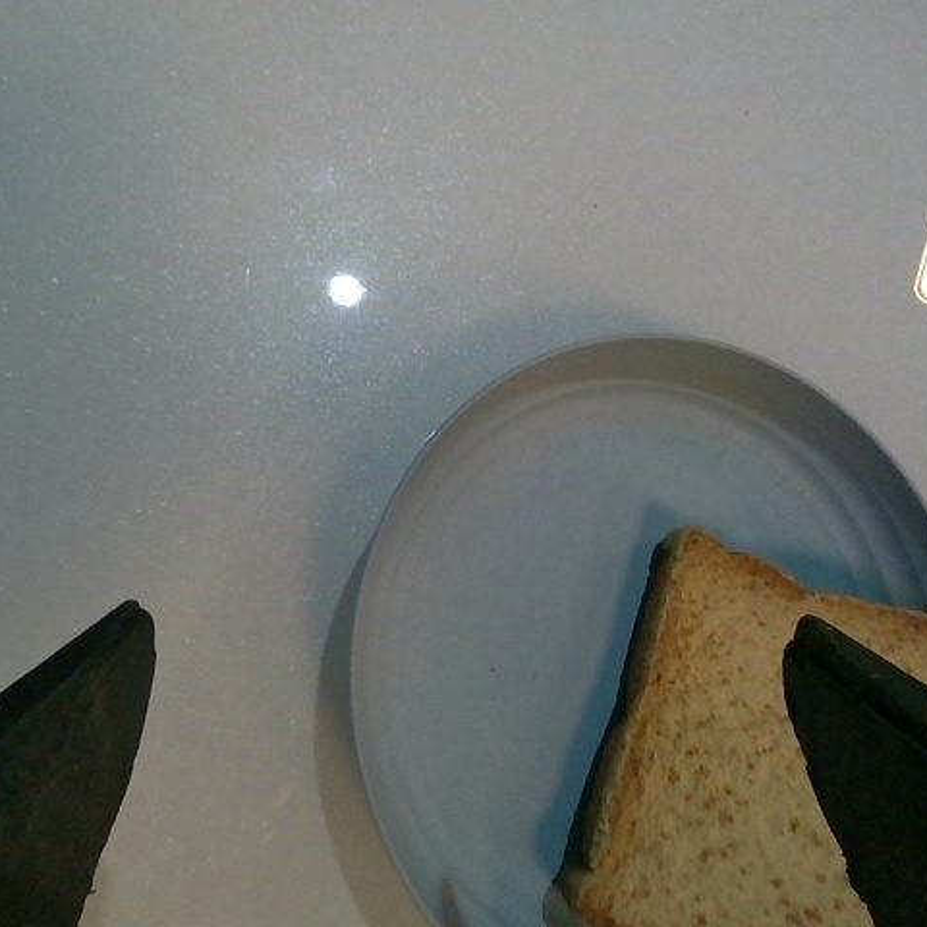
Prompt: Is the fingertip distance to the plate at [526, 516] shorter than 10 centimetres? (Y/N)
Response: N

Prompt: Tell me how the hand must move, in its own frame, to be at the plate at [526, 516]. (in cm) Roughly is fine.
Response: You'd move 3 centimetres to the right, 6 centimetres down and 12 centimetres forward.

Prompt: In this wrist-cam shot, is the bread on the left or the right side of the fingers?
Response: Right, that's it.

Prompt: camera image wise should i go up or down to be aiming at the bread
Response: Shift down.

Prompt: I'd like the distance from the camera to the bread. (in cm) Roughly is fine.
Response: That's 20 centimetres.

